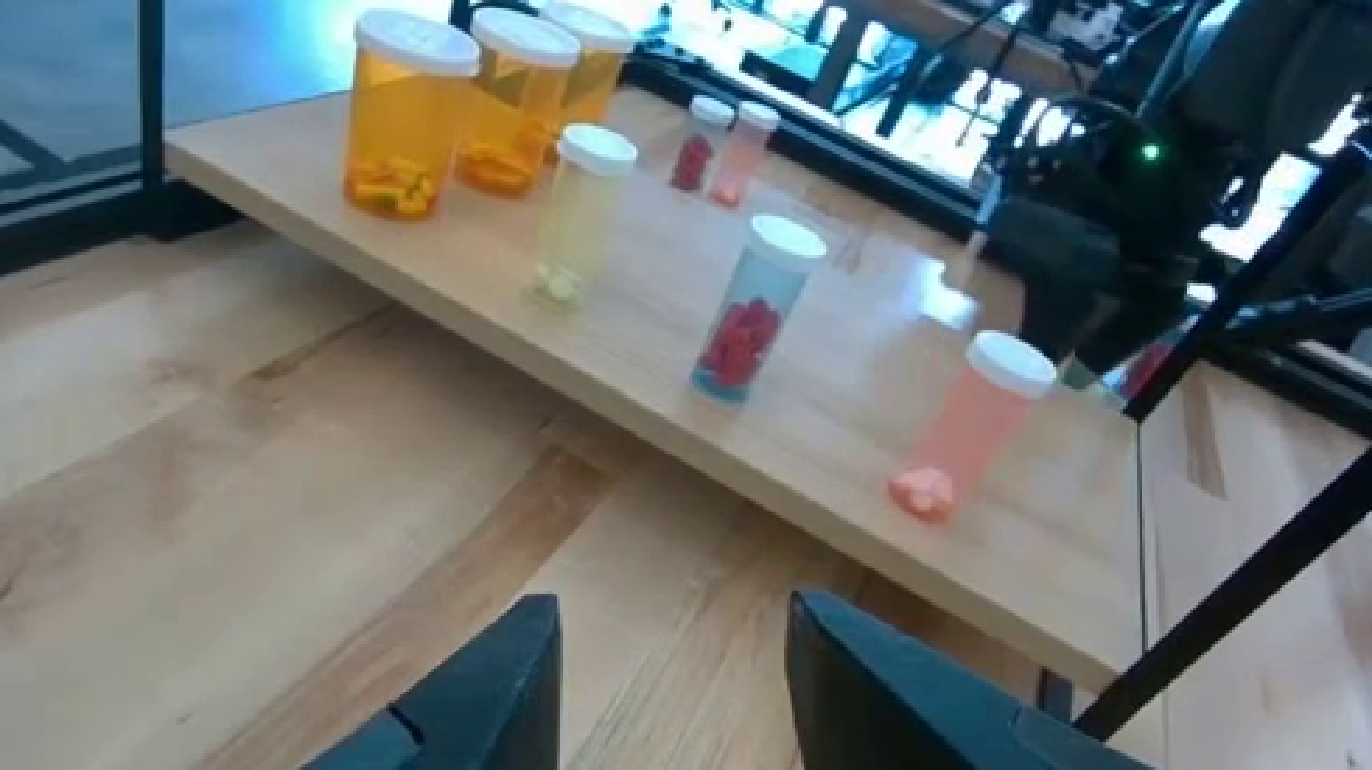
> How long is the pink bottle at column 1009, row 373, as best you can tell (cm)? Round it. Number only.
6
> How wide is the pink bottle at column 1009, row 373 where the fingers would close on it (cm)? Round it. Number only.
2
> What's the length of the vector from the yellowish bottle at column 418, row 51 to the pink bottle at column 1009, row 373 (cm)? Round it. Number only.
22
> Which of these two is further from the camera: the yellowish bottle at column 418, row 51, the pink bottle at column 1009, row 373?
yellowish bottle
